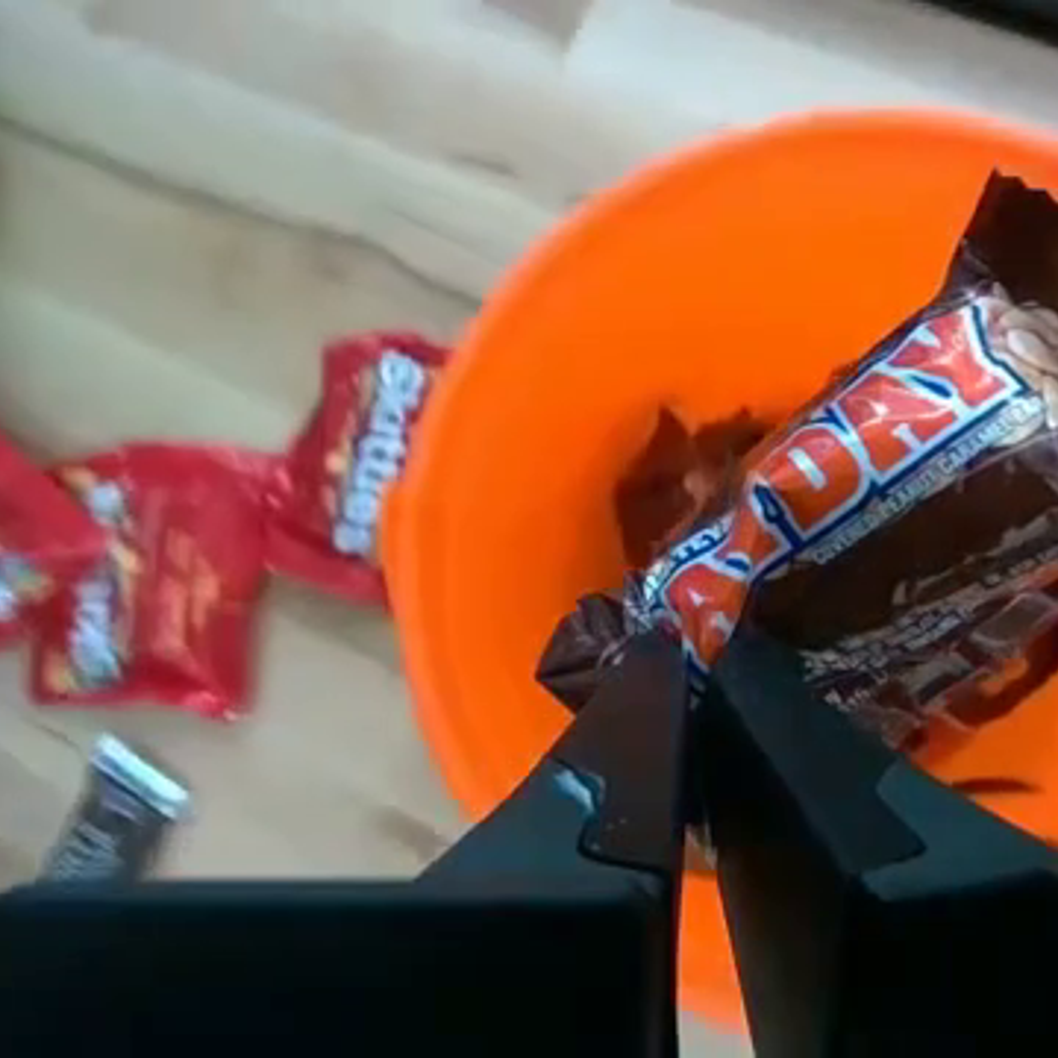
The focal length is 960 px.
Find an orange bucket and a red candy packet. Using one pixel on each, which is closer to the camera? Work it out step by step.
Orange bucket: pixel (730, 274), depth ~ 18.5 cm
Red candy packet: pixel (142, 633), depth ~ 27.6 cm
Comparison: 18.5 < 27.6
Answer: orange bucket
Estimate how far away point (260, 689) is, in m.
0.279
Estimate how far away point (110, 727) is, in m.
0.286
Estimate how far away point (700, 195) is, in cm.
16.1
